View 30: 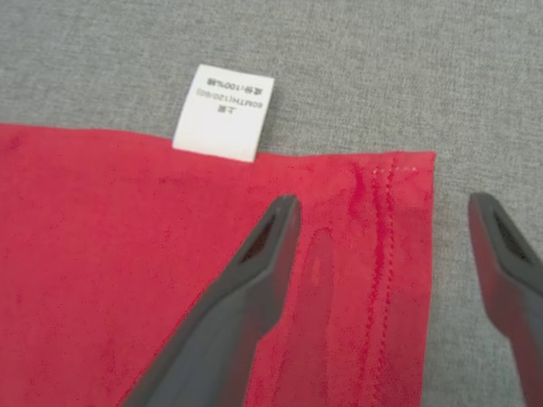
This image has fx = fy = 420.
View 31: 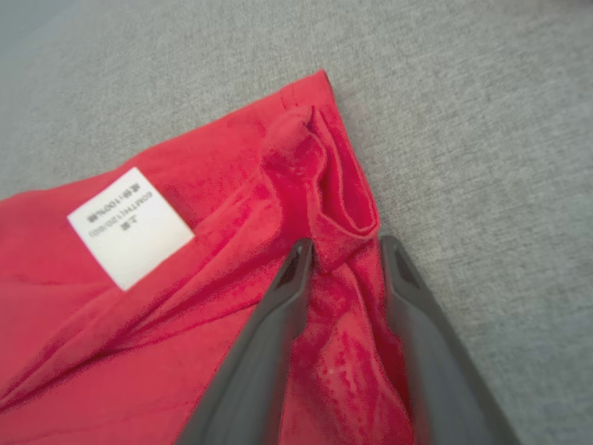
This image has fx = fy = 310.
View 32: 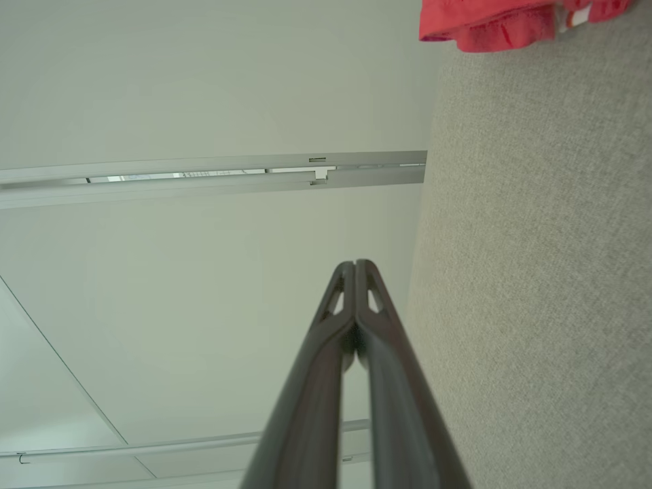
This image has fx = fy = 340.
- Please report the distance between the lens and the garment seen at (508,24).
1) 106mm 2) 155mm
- 2
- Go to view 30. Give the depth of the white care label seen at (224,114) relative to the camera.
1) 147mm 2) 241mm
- 1
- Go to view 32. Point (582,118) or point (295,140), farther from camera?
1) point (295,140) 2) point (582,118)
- 1
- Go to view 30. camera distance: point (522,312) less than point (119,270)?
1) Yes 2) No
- 1
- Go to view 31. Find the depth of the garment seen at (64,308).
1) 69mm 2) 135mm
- 2
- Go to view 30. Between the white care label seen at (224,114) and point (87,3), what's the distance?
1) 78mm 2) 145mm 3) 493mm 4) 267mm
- 1
